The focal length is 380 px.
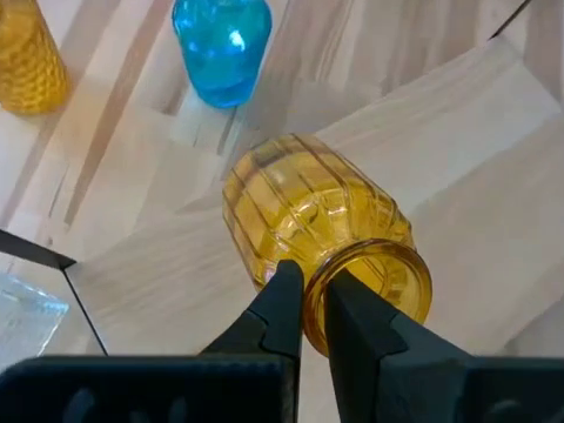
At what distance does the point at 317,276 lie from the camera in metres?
0.096

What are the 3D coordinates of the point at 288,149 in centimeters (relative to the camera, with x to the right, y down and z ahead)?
(0.2, -2.4, 14.9)

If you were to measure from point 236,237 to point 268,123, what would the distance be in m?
0.209

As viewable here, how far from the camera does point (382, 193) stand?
121 mm

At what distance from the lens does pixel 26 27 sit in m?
0.247

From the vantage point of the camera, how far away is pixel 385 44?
0.378 metres

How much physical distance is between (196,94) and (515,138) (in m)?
0.271

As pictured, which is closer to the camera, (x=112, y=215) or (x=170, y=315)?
(x=170, y=315)

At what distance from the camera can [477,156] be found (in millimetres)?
302

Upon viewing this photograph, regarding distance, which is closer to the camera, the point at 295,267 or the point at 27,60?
the point at 295,267

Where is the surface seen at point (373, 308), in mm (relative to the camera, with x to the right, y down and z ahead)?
(18, 19, 76)

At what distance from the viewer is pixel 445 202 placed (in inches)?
11.28

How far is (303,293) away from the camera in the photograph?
0.085 metres

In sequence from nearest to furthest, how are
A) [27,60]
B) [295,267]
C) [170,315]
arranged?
[295,267], [170,315], [27,60]

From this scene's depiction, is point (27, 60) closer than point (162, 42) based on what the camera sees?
Yes

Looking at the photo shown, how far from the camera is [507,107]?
0.321 meters

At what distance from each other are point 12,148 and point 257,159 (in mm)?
250

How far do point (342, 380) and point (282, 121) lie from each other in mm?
283

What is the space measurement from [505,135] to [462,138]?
1.58 inches

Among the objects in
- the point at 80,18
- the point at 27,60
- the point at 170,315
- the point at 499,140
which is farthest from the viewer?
the point at 80,18

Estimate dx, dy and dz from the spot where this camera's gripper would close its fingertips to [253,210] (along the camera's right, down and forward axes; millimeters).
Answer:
(-20, -20, 23)

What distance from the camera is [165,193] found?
303 millimetres

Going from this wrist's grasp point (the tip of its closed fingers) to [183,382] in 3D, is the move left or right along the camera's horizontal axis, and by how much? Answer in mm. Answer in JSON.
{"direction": "left", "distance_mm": 19}

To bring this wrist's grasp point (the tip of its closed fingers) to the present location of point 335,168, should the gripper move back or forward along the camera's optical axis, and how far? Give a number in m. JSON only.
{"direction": "forward", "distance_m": 0.020}

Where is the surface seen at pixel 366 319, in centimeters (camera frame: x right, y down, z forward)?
(1.6, 2.0, 7.1)

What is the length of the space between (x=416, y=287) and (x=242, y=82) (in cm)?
23.8

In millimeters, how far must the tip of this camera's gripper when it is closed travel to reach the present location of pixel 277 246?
16
